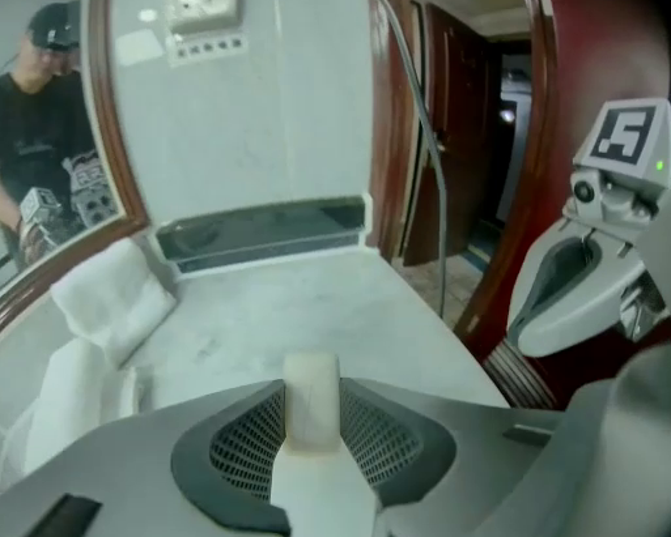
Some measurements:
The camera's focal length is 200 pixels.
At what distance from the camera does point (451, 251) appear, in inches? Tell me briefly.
From the lens, point (451, 251) is about 76.0 in away.
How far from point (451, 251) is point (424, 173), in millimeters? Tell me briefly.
A string stretched from point (424, 173) to point (451, 251) would measure 923 mm.
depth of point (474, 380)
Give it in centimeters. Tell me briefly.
The distance from the camera to point (474, 380) is 17.1 cm.
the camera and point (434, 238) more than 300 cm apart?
no
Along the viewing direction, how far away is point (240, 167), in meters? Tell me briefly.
Point (240, 167) sits 0.237 m from the camera.
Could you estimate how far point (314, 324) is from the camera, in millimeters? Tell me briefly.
The depth of point (314, 324) is 225 mm.
